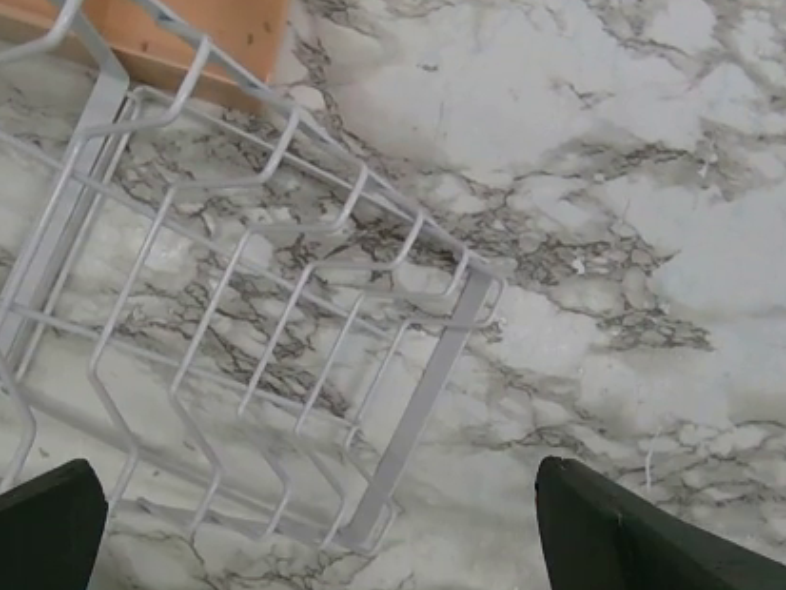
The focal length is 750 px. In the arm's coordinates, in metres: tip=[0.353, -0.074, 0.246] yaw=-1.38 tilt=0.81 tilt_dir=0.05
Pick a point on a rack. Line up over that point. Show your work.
Rack: at (269, 353)
Where the gripper would land: (268, 385)
Error right in the picture ≈ 0.000 m
Error up in the picture ≈ 0.016 m
Picture right, in the arm's axes = (cos(yaw), sin(yaw)) = (cos(-1.38), sin(-1.38)) = (0.190, -0.982)
Picture up, in the arm's axes = (-sin(yaw), cos(yaw)) = (0.982, 0.190)
Move = error right · picture right + error up · picture up = 0.000 · (0.190, -0.982) + 0.016 · (0.982, 0.190) = (0.016, 0.003) m
Goal = tip + move = (0.353, -0.074) + (0.016, 0.003) = (0.369, -0.071) m
Length of the move = √(0.016² + 0.003²) = 0.016 m
Already lined up (within 0.02 m)? 0.016 < 0.02, so yes
